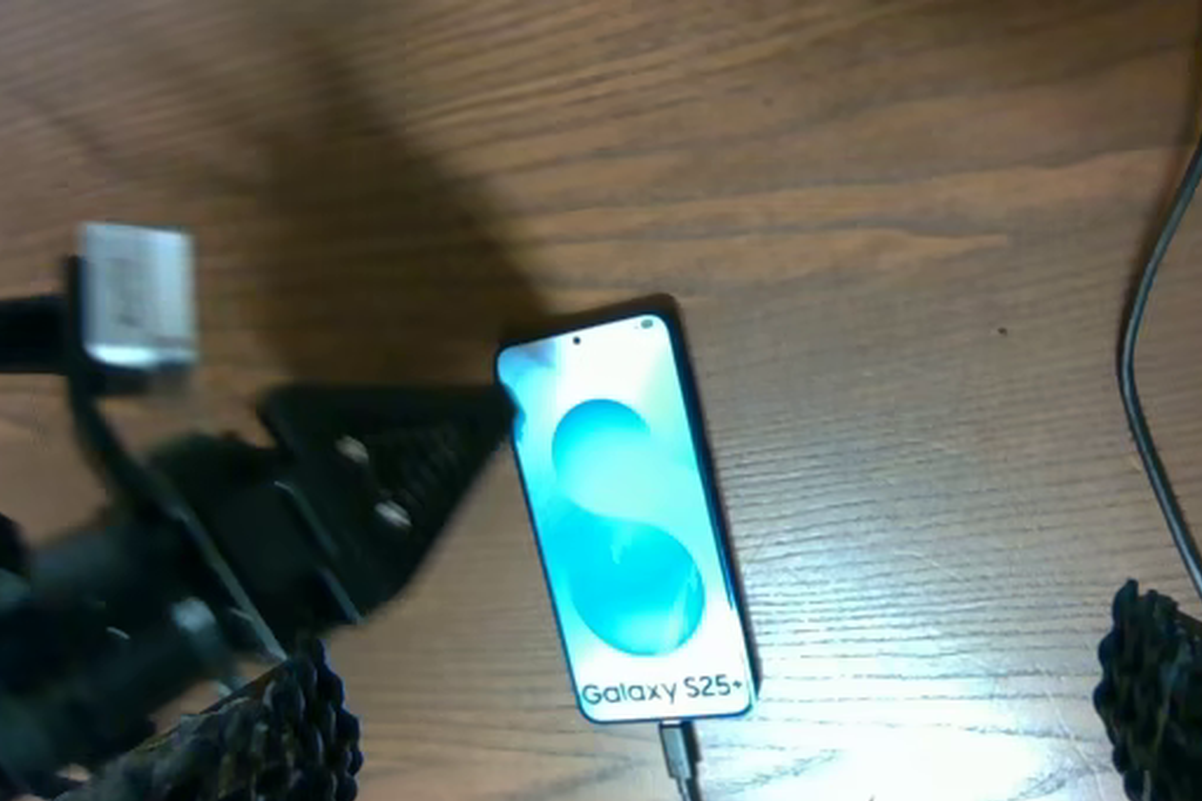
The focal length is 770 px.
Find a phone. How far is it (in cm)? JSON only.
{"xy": [609, 438], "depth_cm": 28.5}
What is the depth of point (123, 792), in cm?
6.4
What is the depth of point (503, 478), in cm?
30.8
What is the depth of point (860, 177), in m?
0.26
